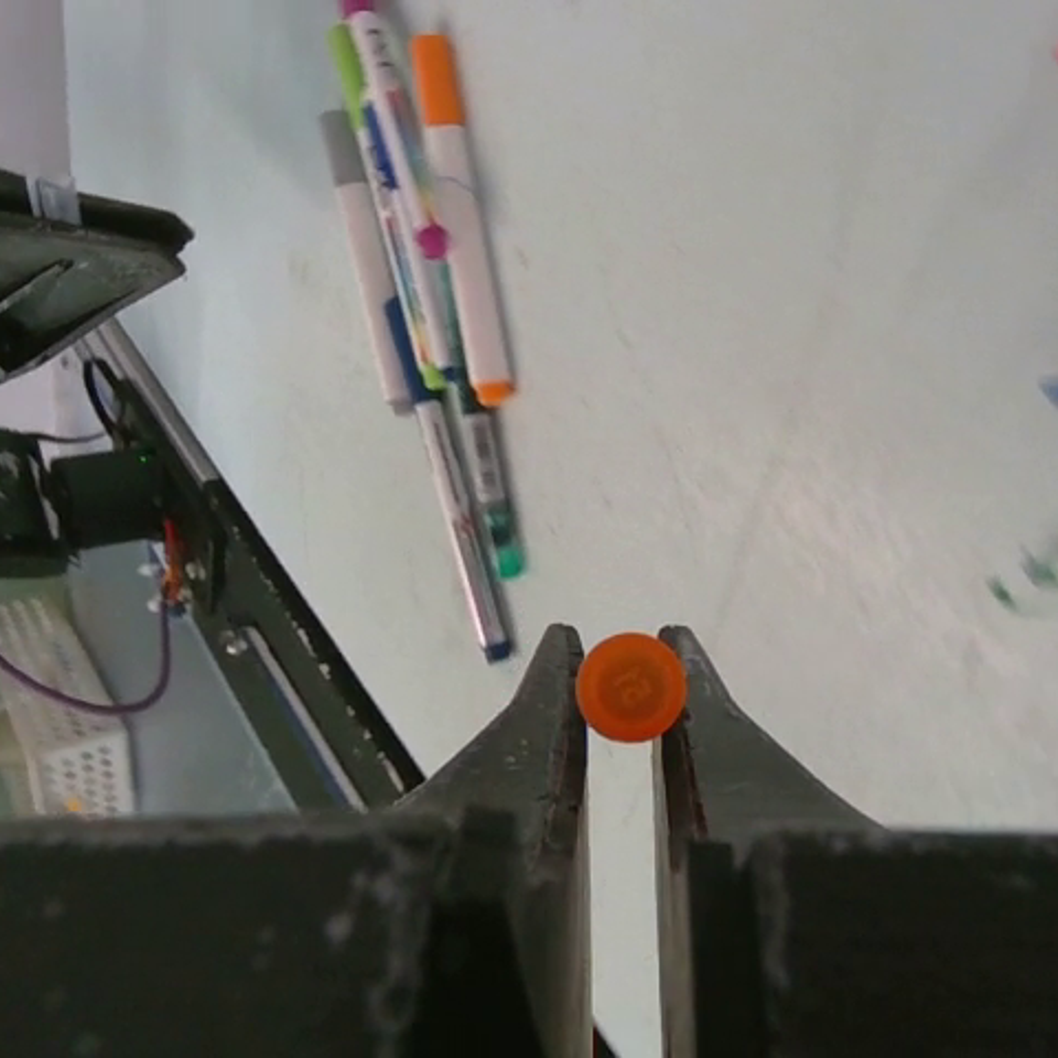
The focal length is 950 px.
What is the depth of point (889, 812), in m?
0.236
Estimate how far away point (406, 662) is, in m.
0.424
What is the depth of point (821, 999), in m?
0.035
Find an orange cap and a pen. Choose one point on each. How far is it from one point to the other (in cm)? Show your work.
Orange cap: pixel (633, 682), depth ≈ 11.0 cm
Pen: pixel (340, 142), depth ≈ 36.6 cm
Offset in the image plane ≈ 20.3 cm
Depth offset = 36.6 - 11.0 = 25.6 cm
Total distance = √(offset in the image plane² + depth offset²) = √(20.3² + 25.6²) = 32.7 cm
